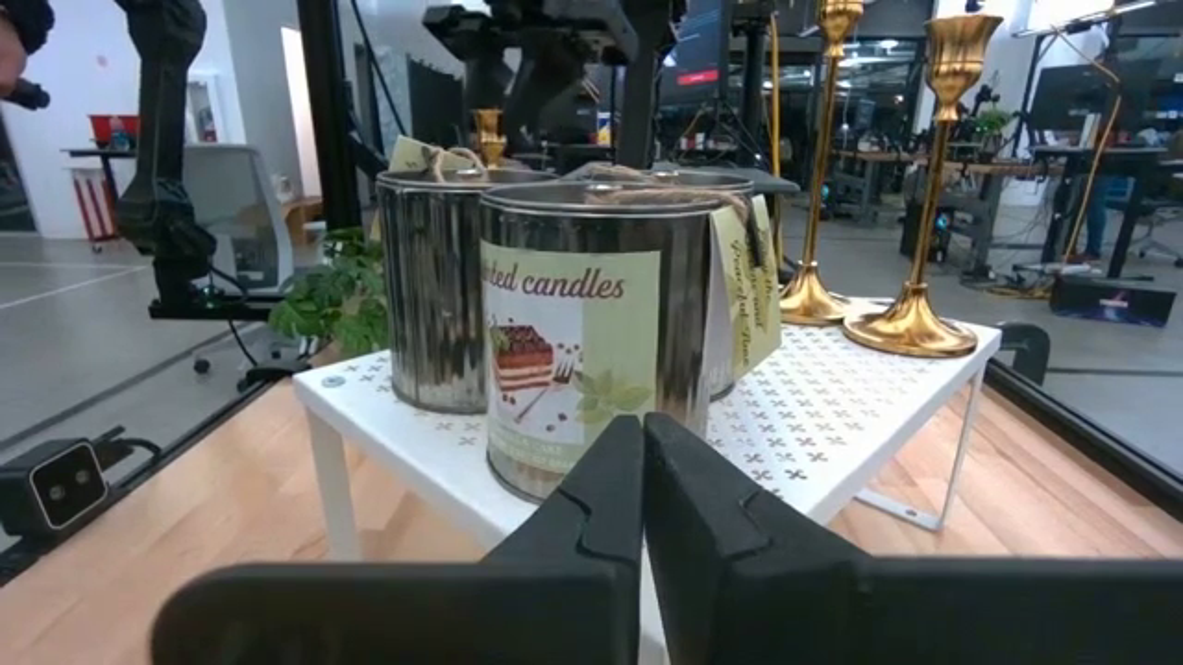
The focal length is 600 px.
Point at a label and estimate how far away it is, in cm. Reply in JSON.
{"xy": [573, 303], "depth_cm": 15.6}
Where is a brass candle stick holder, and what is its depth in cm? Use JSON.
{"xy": [906, 331], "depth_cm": 31.6}
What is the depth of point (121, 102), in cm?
390.7
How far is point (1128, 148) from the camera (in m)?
3.47
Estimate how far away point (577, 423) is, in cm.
16.7
